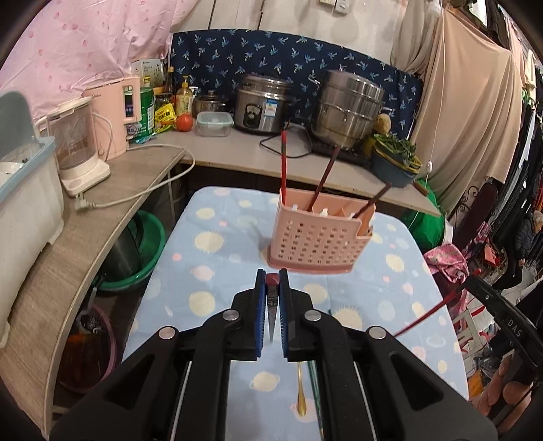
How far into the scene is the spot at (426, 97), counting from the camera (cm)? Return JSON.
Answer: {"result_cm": 76.3}
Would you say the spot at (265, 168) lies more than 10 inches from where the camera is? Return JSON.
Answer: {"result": true}
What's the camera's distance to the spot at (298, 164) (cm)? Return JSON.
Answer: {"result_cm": 70.6}
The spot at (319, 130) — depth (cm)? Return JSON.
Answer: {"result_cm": 80.4}
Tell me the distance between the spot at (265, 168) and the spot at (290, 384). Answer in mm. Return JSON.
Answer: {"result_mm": 572}
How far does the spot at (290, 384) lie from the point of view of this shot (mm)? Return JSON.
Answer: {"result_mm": 236}
